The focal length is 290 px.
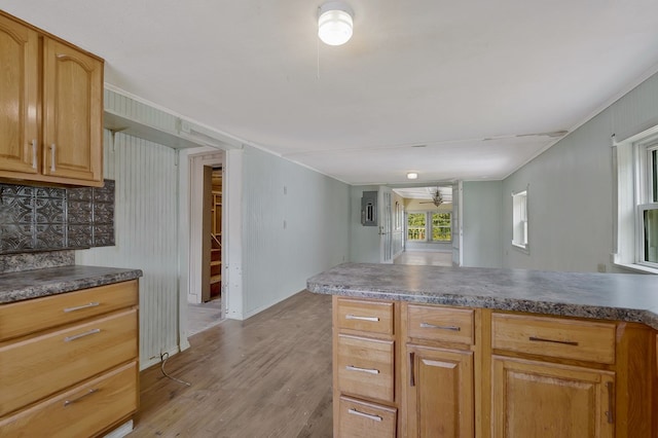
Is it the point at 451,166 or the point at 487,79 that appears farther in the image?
the point at 451,166

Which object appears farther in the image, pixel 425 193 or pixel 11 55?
pixel 425 193

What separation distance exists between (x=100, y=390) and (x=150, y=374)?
3.18ft

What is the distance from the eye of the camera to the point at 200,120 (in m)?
2.92

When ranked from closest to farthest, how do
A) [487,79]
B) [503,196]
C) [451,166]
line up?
[487,79]
[451,166]
[503,196]

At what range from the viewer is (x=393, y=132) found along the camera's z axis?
3336mm

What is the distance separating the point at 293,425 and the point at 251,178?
2.85 meters

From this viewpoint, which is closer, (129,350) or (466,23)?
(466,23)

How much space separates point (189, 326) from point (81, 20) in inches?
125

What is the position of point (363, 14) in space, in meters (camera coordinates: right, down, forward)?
(0.16, -0.97, 1.40)

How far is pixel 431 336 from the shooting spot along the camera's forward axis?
1.29 metres

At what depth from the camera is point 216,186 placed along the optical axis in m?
5.30

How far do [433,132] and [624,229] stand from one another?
1.86 meters

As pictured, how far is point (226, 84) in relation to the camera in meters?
2.15

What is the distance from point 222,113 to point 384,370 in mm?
2505

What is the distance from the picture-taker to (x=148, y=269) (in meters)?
2.62

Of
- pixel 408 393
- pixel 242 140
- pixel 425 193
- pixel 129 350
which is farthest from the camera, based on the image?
pixel 425 193

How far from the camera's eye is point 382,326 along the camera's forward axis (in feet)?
4.48

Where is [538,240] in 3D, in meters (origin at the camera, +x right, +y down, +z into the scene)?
(2.94, 0.30, 4.14)

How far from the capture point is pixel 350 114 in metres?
2.78

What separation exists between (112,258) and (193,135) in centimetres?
135

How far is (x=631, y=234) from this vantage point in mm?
2262

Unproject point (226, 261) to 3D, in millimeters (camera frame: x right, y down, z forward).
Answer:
(-1313, 547, 3779)
